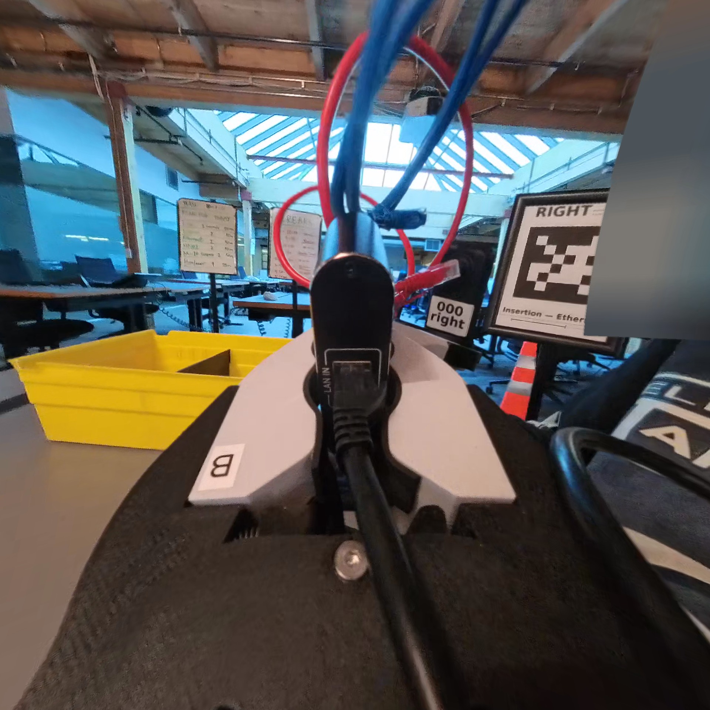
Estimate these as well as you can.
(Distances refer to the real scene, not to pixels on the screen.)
So how far is the spot at (388, 342) from the spot at (511, 303)? Use a full sentence. -> The spot at (511, 303) lies at a distance from the spot at (388, 342) of about 0.7 m.
Range to the spot at (511, 303)? Use a full sentence. -> The distance from the camera to the spot at (511, 303) is 0.7 m.
How far does the camera sit from the spot at (568, 63)? Use a full sentence. -> The estimated depth of the spot at (568, 63) from the camera is 3.2 m.
